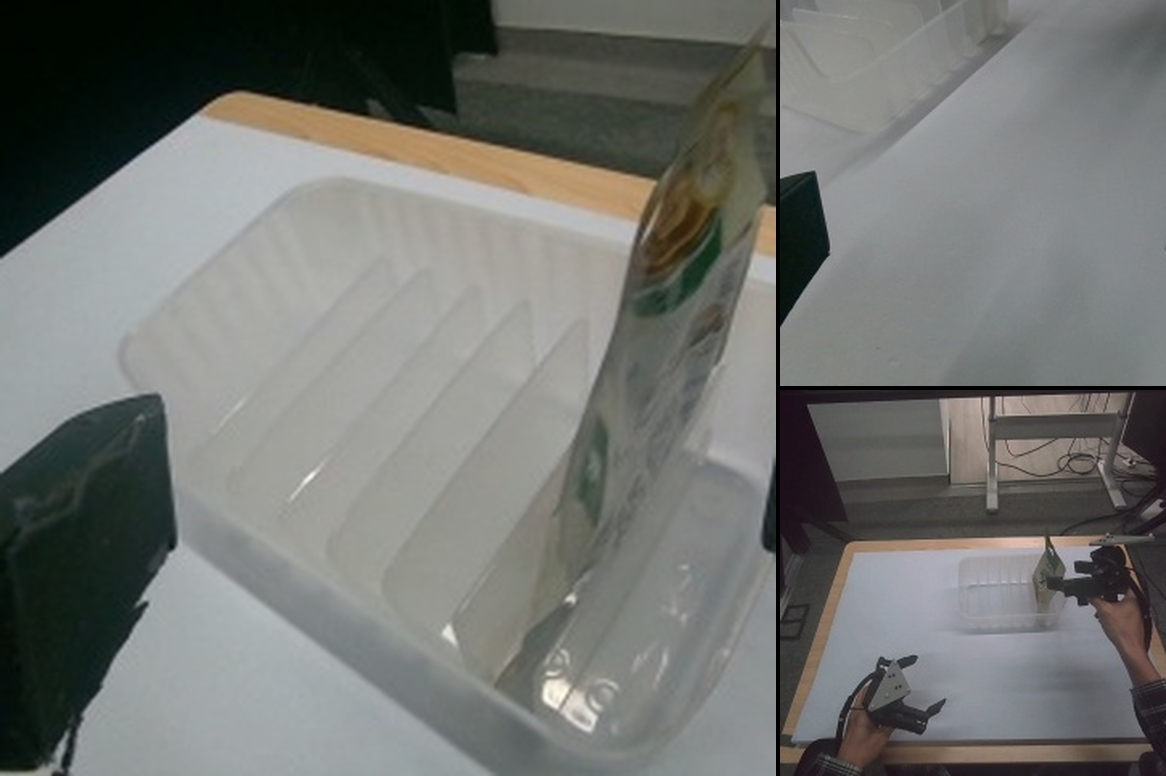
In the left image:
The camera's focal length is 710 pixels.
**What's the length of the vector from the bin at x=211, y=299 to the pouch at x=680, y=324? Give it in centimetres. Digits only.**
19.7

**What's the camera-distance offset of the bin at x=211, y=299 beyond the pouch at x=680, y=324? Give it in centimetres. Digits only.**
12.5

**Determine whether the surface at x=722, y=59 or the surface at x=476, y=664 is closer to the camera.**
surface at x=476, y=664

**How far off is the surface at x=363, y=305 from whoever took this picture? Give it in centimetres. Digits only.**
33.0

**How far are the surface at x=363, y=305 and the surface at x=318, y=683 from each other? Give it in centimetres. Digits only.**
16.4

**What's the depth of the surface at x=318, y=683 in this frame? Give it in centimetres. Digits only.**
26.9

